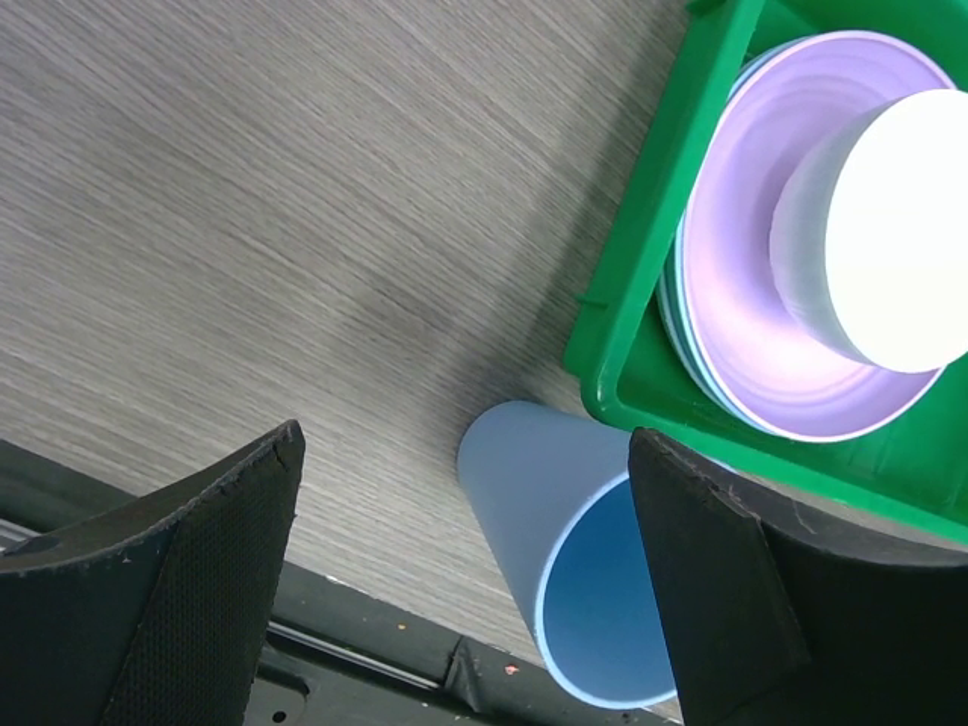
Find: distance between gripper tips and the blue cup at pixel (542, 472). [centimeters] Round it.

6 cm

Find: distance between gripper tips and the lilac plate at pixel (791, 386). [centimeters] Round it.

24 cm

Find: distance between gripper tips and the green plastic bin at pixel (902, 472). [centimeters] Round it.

38 cm

